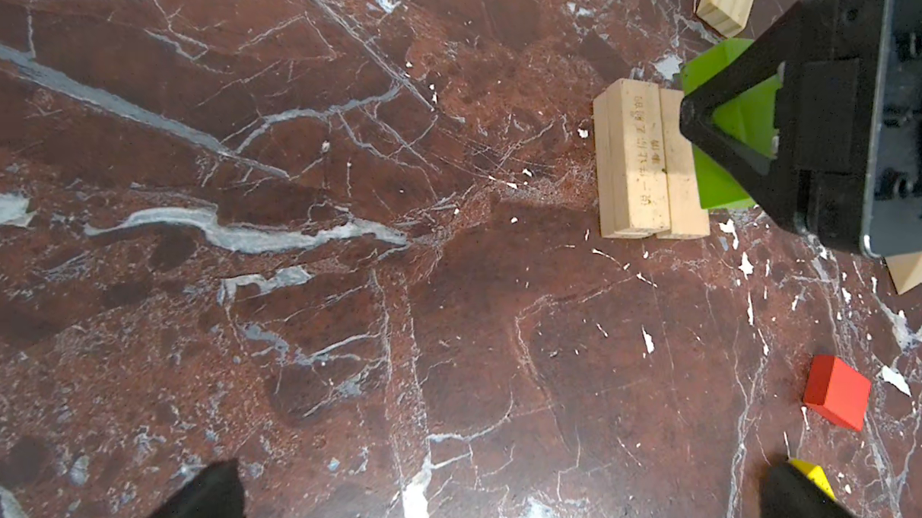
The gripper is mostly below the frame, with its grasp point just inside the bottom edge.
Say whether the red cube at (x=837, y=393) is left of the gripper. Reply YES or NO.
NO

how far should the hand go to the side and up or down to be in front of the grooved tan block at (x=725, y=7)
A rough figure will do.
right 14 cm, then up 5 cm

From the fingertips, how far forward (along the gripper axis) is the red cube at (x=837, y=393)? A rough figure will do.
16 cm

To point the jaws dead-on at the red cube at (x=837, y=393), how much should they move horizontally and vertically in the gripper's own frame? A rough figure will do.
right 20 cm, then down 14 cm

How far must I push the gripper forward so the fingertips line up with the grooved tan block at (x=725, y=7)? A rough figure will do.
28 cm

